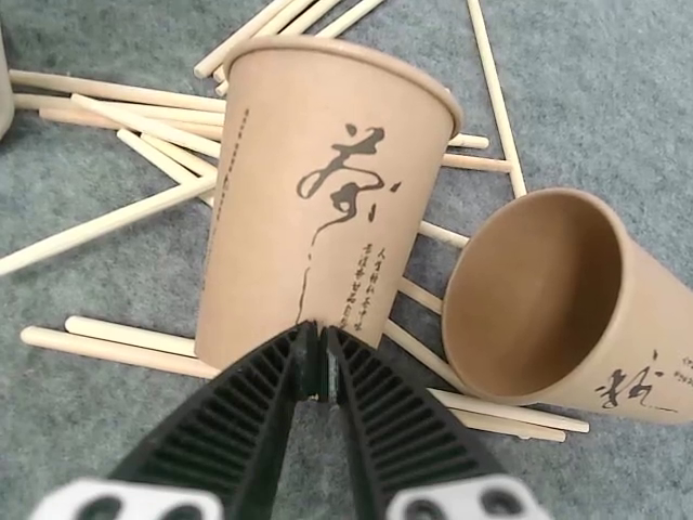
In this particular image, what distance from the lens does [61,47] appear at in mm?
183

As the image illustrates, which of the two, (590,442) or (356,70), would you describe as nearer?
(356,70)

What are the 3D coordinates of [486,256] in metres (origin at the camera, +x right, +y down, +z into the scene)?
(0.057, 0.000, 0.195)

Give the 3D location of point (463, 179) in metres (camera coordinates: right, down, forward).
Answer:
(0.055, -0.035, 0.222)

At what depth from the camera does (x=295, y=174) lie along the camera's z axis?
0.414 feet

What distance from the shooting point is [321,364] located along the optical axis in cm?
12.4

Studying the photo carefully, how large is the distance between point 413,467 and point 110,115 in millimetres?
155

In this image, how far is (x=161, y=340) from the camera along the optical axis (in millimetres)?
158

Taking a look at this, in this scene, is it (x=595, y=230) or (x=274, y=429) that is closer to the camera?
(x=274, y=429)

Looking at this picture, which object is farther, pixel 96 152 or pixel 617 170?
pixel 617 170

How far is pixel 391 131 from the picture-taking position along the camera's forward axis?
12.7 centimetres

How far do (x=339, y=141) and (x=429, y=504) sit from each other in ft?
0.28

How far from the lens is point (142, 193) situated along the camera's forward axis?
0.573ft

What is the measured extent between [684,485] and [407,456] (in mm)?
187

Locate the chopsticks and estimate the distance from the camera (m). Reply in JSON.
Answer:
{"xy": [97, 223], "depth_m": 0.159}

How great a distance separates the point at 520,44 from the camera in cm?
26.1

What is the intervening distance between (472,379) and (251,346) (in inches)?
3.29

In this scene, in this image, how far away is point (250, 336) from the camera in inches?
5.36
